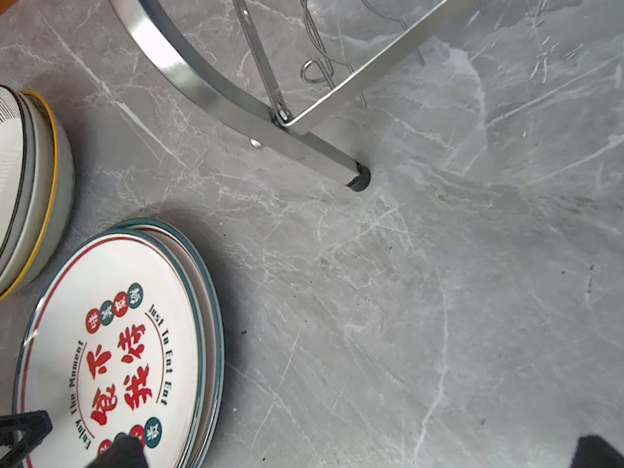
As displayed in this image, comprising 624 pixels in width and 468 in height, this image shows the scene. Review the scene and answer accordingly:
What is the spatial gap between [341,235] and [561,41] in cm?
16.1

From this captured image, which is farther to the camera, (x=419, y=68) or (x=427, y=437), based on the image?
(x=419, y=68)

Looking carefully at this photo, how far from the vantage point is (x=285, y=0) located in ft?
1.074

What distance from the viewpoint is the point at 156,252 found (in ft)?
1.059

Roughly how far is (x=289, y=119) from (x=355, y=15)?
13.3cm

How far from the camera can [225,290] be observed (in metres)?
0.317

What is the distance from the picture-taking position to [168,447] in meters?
0.297

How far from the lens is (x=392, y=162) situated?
254 millimetres

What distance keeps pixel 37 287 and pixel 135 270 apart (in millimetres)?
176

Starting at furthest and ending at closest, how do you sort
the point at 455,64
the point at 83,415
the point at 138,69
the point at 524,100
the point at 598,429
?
the point at 138,69
the point at 83,415
the point at 455,64
the point at 524,100
the point at 598,429

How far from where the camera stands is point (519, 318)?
0.659ft

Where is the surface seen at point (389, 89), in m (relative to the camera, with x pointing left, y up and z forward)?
(-0.051, 0.087, 0.263)

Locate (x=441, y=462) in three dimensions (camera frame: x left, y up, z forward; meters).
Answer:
(-0.068, -0.110, 0.213)

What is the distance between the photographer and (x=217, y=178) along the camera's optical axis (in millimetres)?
340

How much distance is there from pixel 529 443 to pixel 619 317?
70mm

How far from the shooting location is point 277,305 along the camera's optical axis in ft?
0.946

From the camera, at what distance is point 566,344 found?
0.187 meters

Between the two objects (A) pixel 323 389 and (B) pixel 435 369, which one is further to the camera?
(A) pixel 323 389

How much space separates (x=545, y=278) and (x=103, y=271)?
328 mm

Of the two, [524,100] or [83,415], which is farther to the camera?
[83,415]

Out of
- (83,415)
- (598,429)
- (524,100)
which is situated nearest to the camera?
(598,429)

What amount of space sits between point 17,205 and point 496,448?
0.397 metres

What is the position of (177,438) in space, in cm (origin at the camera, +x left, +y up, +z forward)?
(8.5, -12.4, 29.2)
